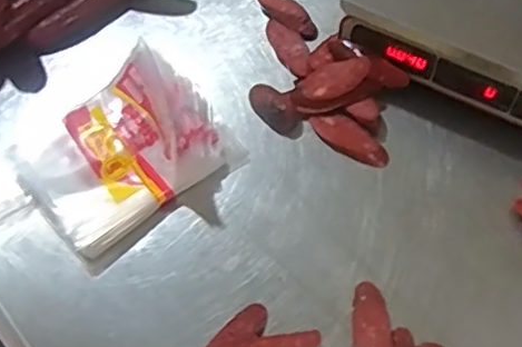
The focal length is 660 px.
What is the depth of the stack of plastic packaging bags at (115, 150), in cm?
74.2
